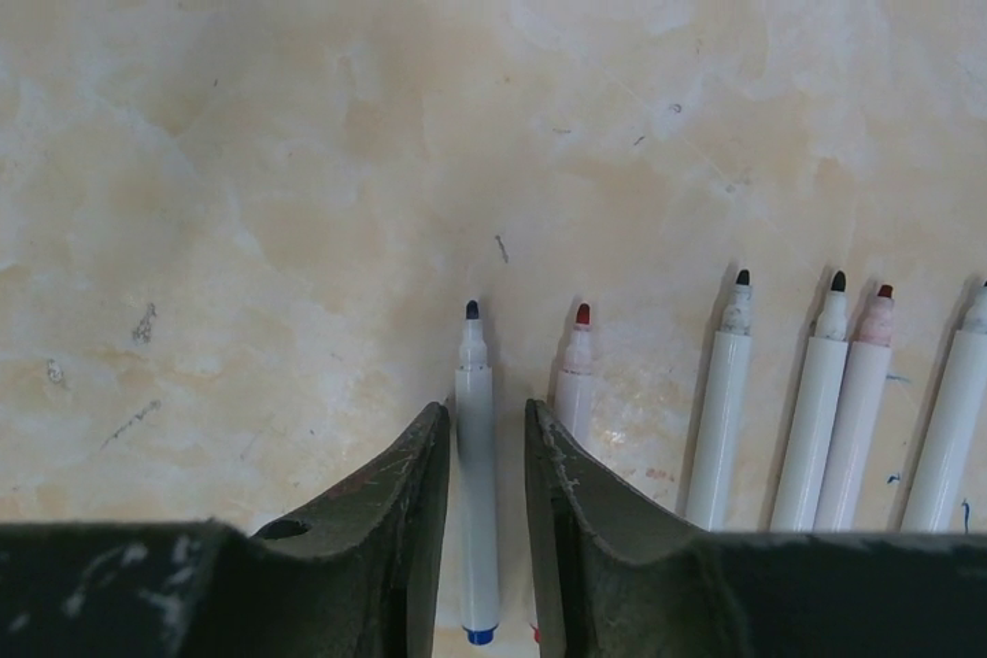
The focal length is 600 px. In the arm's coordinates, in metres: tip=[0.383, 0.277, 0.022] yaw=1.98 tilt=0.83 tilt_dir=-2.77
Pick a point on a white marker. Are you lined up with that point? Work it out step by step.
White marker: pixel (868, 363)
Spot straight below the gripper: (487, 414)
Gap right in the image ≈ 0.096 m
Gap up in the image ≈ 0.013 m
Image right, in the arm's axes = (cos(yaw), sin(yaw)) = (cos(1.98), sin(1.98)) = (-0.398, 0.917)
Image up, in the arm's axes = (-sin(yaw), cos(yaw)) = (-0.917, -0.398)
Move = gap right × image right + gap up × image up = 0.096 × (-0.398, 0.917) + 0.013 × (-0.917, -0.398) = (-0.050, 0.083) m
New position = tip + move = (0.383, 0.277) + (-0.050, 0.083) = (0.333, 0.360) m
Distance to move = √((-0.050)² + 0.083²) = 0.097 m
Lined up (within 0.02 m)? 0.097 ≥ 0.02, so no
